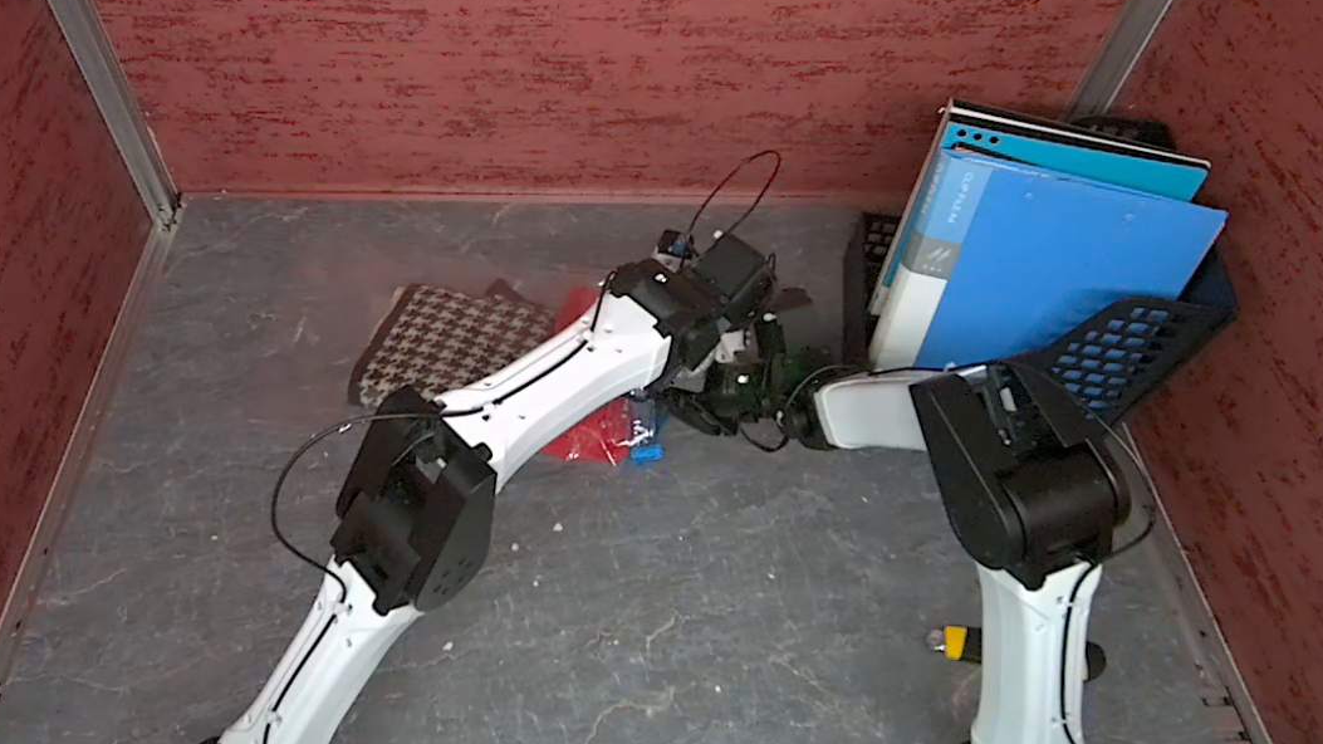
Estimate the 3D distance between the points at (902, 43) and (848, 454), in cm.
48.1
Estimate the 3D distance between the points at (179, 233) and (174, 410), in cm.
28.2
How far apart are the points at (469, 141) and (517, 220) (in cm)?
12.2
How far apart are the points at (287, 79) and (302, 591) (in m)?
0.600
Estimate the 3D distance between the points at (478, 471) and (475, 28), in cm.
64.8
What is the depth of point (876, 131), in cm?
116.6
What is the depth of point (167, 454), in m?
0.989
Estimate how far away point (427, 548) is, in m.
0.572
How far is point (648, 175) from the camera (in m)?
1.239
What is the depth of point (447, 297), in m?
1.072
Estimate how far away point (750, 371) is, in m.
0.913
